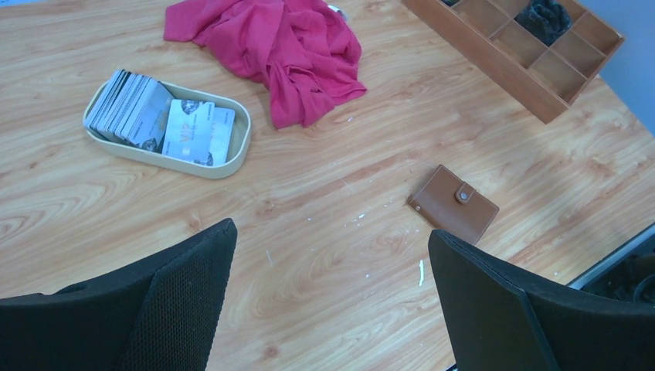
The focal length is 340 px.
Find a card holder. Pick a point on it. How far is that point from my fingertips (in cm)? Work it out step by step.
Where the fingertips would meet: pixel (331, 230), depth ~ 14.9 cm
Card holder: pixel (456, 209), depth ~ 45.6 cm
Ahead = object depth - fingertip depth = 45.6 - 14.9 = 30.7 cm
Right of the fingertips ~ 16.9 cm
Down from the fingertips ~ 0.9 cm
Total distance = sqrt(ahead**2 + right**2 + down**2) = sqrt(30.7**2 + 16.9**2 + 0.9**2) = 35.1 cm
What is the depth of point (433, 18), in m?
0.60
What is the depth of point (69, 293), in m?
0.07
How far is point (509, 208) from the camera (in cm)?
49.6
